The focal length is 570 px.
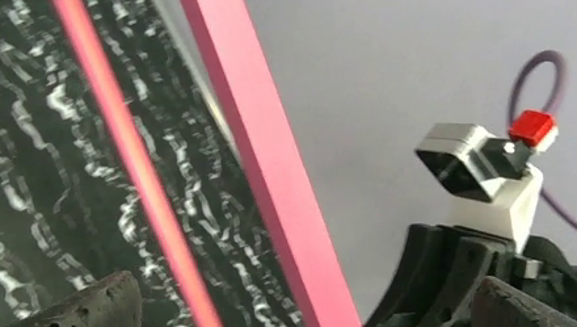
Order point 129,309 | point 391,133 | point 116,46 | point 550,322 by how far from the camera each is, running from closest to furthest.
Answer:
1. point 550,322
2. point 129,309
3. point 116,46
4. point 391,133

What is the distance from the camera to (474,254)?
0.925 feet

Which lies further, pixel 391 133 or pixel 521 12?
pixel 391 133

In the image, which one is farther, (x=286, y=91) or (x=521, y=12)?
(x=286, y=91)

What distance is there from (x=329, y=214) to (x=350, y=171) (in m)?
0.08

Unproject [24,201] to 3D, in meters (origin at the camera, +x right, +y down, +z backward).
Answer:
(-0.251, 0.037, -0.549)

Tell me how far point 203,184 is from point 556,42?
0.47 m

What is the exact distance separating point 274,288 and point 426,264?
0.51m

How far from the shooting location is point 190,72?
2.725ft

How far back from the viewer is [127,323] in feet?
0.45

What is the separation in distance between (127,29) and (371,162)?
374mm

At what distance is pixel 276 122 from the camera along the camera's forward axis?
25.9 cm

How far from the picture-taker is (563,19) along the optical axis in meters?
0.66

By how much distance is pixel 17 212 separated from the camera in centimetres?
54.0

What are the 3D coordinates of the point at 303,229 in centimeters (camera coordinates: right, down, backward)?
(0.7, 3.1, -26.2)

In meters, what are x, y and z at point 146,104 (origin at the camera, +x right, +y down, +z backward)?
(-0.179, -0.073, -0.735)

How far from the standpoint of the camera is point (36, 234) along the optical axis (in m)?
0.55

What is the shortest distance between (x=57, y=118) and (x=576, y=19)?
0.59 m

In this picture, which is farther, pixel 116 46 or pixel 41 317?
pixel 116 46

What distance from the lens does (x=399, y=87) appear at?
2.524ft

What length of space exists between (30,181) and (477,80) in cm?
53.3

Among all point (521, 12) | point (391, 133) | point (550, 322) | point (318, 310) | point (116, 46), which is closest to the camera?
point (550, 322)

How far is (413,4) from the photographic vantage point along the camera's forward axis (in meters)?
0.73
